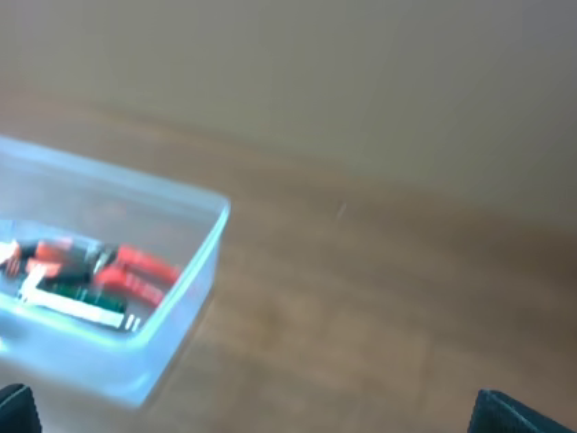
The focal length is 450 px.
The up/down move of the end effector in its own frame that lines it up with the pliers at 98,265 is 13.4 cm down.
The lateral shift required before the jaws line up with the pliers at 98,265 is 16.0 cm left.
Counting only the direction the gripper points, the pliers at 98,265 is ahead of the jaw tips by 32.7 cm.
